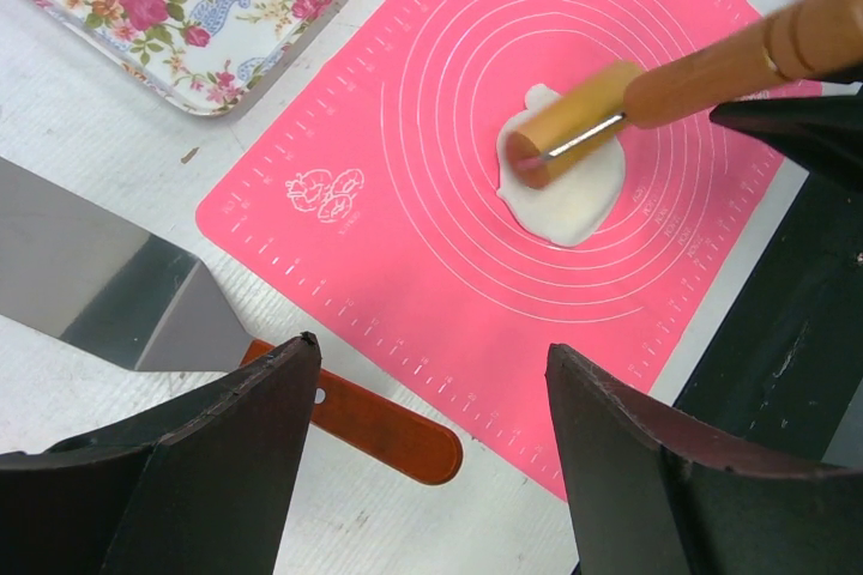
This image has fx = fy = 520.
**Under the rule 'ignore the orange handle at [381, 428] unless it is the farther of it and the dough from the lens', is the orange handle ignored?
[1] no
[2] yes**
2

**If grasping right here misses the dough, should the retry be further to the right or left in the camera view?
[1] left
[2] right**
2

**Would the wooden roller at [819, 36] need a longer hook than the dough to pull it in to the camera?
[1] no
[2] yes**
1

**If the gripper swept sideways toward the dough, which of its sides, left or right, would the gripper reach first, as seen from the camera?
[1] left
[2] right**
1

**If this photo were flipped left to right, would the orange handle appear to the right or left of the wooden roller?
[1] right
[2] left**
1

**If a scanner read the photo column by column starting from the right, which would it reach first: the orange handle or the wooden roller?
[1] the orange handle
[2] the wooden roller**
2

